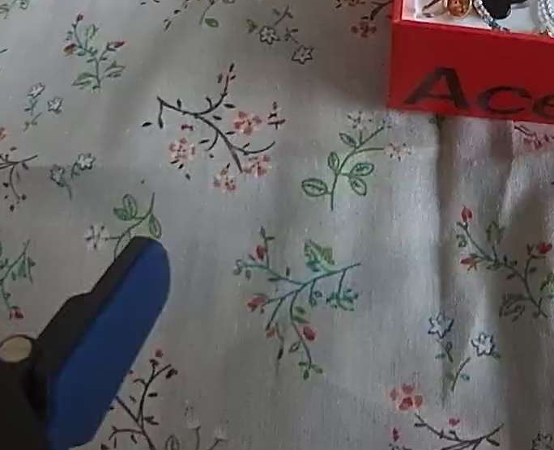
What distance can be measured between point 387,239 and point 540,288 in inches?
2.38

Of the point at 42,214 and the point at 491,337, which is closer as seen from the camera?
the point at 491,337

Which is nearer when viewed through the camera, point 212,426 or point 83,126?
point 212,426

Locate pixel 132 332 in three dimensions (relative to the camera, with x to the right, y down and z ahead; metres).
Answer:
(-0.031, 0.023, 0.101)

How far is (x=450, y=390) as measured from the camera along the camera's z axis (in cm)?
16.6

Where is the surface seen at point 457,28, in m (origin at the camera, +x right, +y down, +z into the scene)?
(0.055, -0.060, 0.137)

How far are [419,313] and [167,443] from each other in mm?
106

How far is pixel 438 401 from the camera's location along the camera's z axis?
0.544 ft

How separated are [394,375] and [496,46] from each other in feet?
0.39

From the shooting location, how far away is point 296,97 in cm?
20.6

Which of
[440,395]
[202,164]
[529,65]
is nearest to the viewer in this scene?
[529,65]

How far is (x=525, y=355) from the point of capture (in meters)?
0.16

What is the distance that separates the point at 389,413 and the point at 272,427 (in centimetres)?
4.1

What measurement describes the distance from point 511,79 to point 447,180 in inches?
1.88

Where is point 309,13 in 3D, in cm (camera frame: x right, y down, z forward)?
(1.4, -9.7, 21.6)

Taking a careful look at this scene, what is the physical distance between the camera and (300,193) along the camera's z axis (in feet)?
0.63

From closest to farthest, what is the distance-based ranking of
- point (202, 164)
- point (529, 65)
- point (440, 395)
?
point (529, 65) → point (440, 395) → point (202, 164)

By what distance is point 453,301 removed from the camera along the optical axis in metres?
0.18

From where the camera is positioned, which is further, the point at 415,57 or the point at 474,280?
the point at 474,280

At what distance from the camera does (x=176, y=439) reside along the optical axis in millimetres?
172

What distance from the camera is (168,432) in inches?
6.84

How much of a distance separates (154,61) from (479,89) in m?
0.14

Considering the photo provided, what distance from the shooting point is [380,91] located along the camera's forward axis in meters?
0.20
